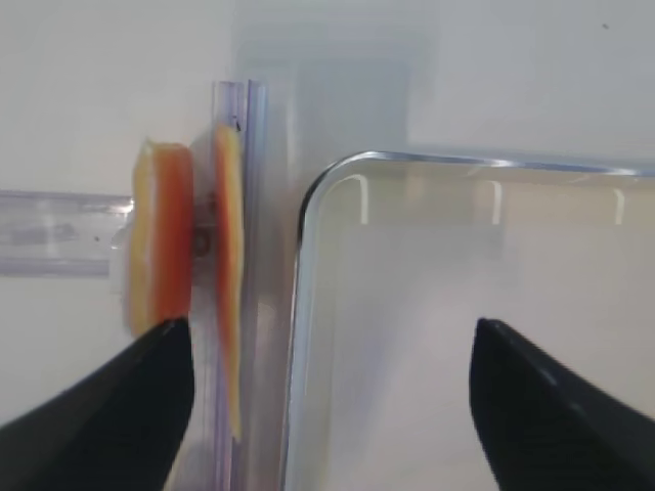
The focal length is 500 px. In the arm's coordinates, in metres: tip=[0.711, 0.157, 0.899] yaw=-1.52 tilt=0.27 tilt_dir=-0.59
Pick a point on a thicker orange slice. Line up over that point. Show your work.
Thicker orange slice: at (162, 240)
Where the gripper would land: (289, 245)
Error right in the image: about -0.042 m
Error up in the image: about 0.020 m
Image right, in the arm's axes = (cos(yaw), sin(yaw)) = (cos(-1.52), sin(-1.52)) = (0.051, -0.999)
Image up, in the arm's axes = (-sin(yaw), cos(yaw)) = (0.999, 0.051)
Move = error right * image right + error up * image up = -0.042 * (0.051, -0.999) + 0.020 * (0.999, 0.051) = (0.018, 0.043) m
Target = tip + move = (0.711, 0.157) + (0.018, 0.043) = (0.729, 0.200) m
Distance to move = sqrt(0.018^2 + 0.043^2) = 0.047 m
Lined up before the move (within 0.02 m)? 0.047 >= 0.02, so no
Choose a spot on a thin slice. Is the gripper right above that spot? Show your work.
Thin slice: at (230, 297)
Where the gripper would land: (289, 245)
Error right in the image: about -0.025 m
Error up in the image: about 0.004 m
Image right, in the arm's axes = (cos(yaw), sin(yaw)) = (cos(-1.52), sin(-1.52)) = (0.051, -0.999)
Image up, in the arm's axes = (-sin(yaw), cos(yaw)) = (0.999, 0.051)
Move = error right * image right + error up * image up = -0.025 * (0.051, -0.999) + 0.004 * (0.999, 0.051) = (0.003, 0.025) m
Target = tip + move = (0.711, 0.157) + (0.003, 0.025) = (0.714, 0.182) m
Distance to move = sqrt(0.003^2 + 0.025^2) = 0.025 m
Lined up (within 0.02 m)? 0.025 >= 0.02, so no
